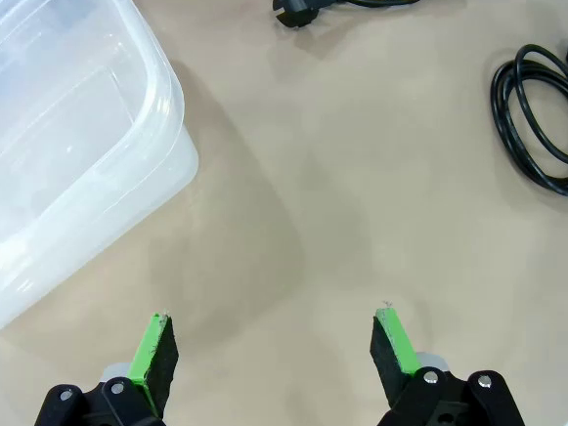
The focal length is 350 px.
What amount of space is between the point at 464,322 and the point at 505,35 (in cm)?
25.7

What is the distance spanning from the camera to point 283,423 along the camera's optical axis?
0.23 m

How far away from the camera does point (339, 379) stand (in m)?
0.23

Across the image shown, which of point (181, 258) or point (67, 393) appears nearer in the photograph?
point (67, 393)

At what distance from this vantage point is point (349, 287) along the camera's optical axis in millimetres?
236

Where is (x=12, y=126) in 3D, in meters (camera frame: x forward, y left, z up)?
(0.263, 0.261, 0.087)

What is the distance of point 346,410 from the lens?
223 millimetres

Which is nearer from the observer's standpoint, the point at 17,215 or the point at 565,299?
the point at 565,299

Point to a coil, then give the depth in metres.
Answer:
(545,115), 0.240 metres

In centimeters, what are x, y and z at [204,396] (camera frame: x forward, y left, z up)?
(23.3, 5.8, -13.5)

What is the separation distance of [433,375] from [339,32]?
263 millimetres

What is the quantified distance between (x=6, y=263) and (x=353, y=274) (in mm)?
214

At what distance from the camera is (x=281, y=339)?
23.5 centimetres

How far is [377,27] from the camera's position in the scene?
10.38 inches

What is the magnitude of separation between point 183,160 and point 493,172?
22.6cm

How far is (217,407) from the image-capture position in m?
0.23

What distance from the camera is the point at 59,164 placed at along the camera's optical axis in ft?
0.87

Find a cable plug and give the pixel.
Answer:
(300, 5)
